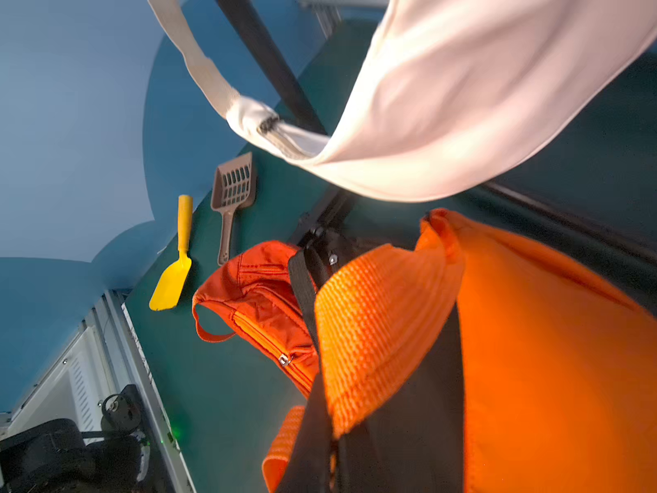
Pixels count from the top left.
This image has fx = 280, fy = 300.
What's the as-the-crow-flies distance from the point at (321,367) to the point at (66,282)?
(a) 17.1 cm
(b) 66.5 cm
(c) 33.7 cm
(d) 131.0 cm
(b)
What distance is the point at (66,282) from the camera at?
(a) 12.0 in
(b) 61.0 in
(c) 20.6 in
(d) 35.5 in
(c)
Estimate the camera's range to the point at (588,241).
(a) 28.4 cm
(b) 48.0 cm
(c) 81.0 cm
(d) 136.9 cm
(a)
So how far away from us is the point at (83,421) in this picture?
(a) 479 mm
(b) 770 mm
(a)
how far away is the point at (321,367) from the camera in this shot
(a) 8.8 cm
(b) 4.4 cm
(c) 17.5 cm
(a)
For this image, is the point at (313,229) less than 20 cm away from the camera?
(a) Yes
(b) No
(b)
